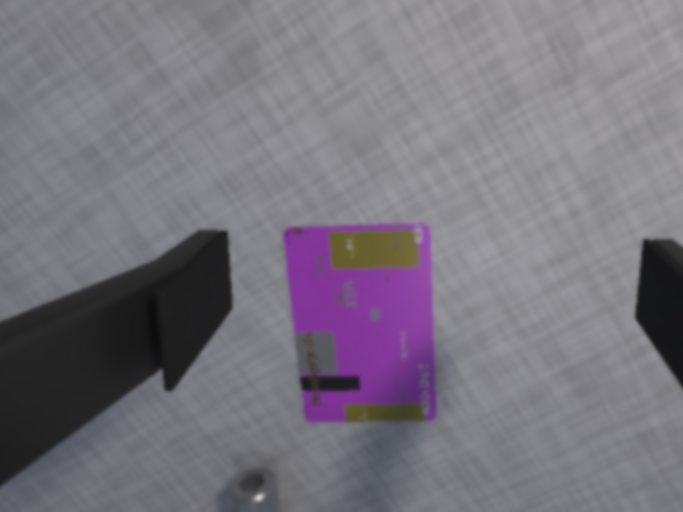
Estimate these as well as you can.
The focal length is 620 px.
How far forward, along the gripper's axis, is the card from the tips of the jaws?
8.2 cm.
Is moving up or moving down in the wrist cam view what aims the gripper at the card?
Go down.
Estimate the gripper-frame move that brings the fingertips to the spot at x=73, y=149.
The fingertips need to go 12.7 cm left, 1.4 cm up and 7.7 cm forward.
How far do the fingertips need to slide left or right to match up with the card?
About 2.6 cm left, I think.
